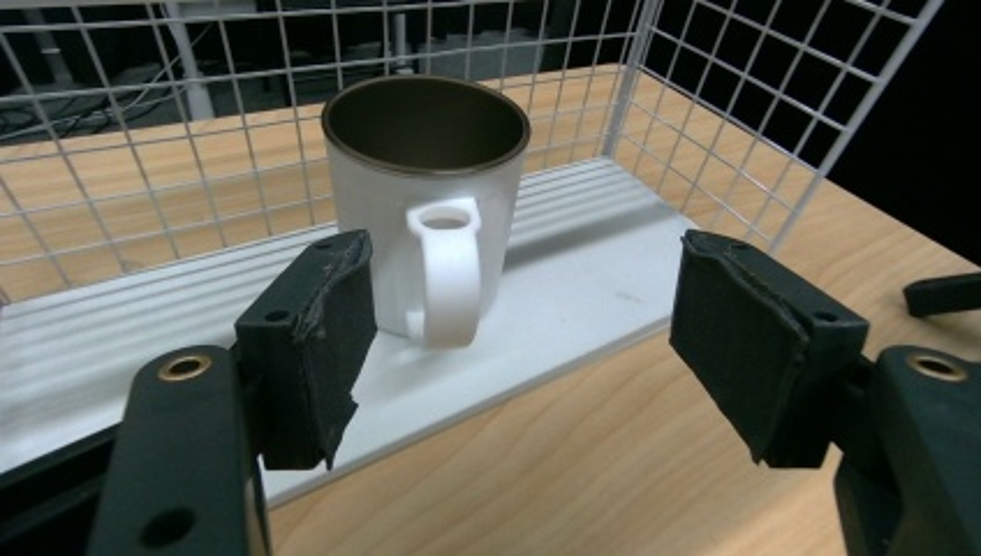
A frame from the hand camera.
<question>What depth does the camera see the white mug seen at (422, 198) at (centimeters)?</question>
<answer>18.9 centimeters</answer>
<question>What length does the white mug seen at (422, 198) have (centimeters)?</question>
<answer>12.4 centimeters</answer>
<question>Let's figure out how wide the white mug seen at (422, 198) is. Answer in centimeters.</question>
<answer>7.5 centimeters</answer>
